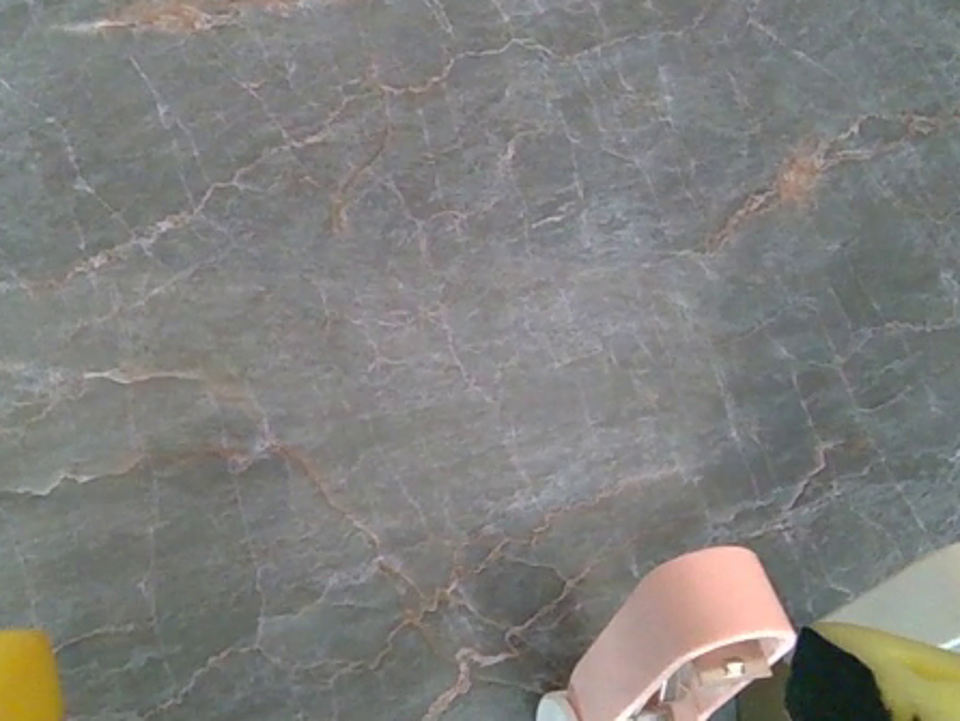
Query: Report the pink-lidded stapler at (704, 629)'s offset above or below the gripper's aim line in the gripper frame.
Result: Down by 2.3 cm
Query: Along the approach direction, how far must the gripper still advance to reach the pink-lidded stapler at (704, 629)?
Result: 3.1 cm
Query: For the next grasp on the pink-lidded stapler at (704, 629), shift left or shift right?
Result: Right
